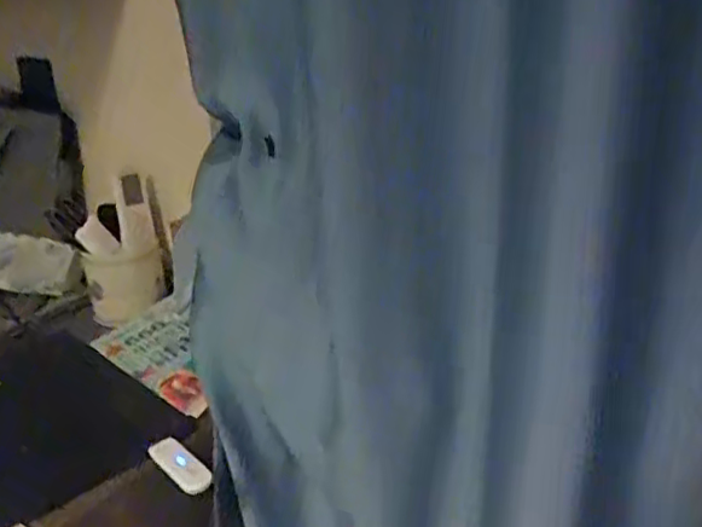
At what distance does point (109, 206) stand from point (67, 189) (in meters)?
0.070

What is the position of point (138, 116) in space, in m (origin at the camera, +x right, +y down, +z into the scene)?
(-0.291, -0.201, 1.008)

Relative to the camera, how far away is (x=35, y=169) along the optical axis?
3.374 ft

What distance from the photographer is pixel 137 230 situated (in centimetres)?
99.5

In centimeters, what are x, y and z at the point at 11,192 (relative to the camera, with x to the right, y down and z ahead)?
(-47.3, -9.8, 102.8)

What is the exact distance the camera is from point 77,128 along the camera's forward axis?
1063mm

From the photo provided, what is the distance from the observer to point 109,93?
3.326ft

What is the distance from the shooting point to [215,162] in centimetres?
80.2

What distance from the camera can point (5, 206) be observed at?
1.029 m

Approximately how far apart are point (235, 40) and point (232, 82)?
0.172 ft

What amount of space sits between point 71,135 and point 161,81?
196 millimetres

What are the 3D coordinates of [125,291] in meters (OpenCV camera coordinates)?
(-0.314, 0.039, 1.025)

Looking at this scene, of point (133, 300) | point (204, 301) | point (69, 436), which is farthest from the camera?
point (133, 300)

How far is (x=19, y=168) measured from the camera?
1036 mm

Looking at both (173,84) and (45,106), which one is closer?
(173,84)

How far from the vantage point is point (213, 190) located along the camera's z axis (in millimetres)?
802

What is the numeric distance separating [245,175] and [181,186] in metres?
0.307

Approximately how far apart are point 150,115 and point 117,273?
22.1 cm

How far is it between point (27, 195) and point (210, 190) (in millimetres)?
361

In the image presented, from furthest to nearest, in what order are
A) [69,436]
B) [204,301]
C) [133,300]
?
[133,300] → [69,436] → [204,301]

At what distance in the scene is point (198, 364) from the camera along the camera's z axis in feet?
2.802

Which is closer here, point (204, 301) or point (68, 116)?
point (204, 301)

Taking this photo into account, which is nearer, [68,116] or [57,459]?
[57,459]
